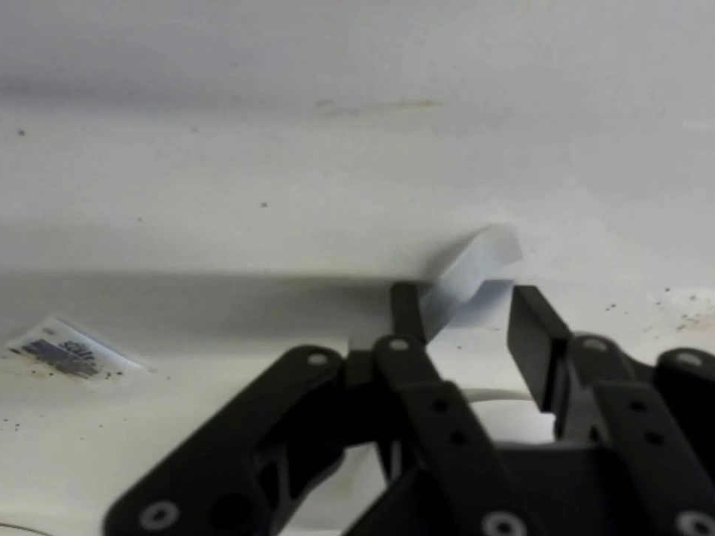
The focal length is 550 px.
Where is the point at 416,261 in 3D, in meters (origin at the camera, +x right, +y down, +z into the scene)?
(0.018, -0.002, 0.161)

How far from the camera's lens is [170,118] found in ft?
0.394

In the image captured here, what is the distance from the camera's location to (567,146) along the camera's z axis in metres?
0.134

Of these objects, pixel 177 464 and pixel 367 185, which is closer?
pixel 177 464

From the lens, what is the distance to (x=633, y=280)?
17.6 cm

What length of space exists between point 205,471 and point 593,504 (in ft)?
0.200

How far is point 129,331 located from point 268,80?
0.101 m

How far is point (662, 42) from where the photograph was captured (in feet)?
0.378

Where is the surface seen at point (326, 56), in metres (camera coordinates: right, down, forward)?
(-0.006, -0.043, 0.112)

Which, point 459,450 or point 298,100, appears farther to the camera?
point 298,100

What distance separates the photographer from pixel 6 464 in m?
0.237

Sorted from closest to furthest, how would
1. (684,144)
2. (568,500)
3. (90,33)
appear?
(568,500), (90,33), (684,144)

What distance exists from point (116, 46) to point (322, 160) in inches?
1.92

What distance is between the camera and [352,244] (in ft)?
0.505

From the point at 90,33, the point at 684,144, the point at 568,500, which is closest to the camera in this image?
the point at 568,500

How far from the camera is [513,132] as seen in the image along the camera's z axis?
5.11 inches

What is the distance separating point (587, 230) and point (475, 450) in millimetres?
94

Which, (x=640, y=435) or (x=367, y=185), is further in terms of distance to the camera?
(x=367, y=185)

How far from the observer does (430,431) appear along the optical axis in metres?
0.091

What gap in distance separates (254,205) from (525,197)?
72 mm

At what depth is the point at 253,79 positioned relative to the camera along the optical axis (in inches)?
4.52

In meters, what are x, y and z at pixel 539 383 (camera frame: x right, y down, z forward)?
(0.050, 0.032, 0.151)

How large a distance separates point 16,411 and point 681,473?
8.54 inches
